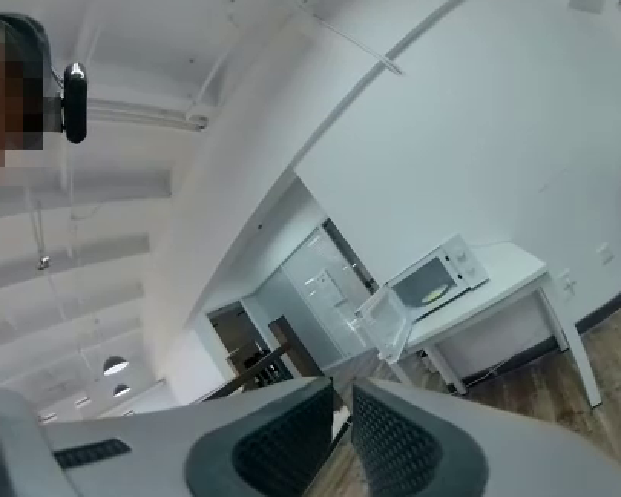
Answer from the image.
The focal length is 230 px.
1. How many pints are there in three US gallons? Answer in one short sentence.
There are 24 pints in three US gallons.
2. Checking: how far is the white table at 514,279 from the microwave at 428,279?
418 millimetres.
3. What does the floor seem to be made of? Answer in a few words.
Wood or wood-look planks.
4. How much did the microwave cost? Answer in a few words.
Can't tell from the photo.
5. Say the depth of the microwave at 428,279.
1035 millimetres.
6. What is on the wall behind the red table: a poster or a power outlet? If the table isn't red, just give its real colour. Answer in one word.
White
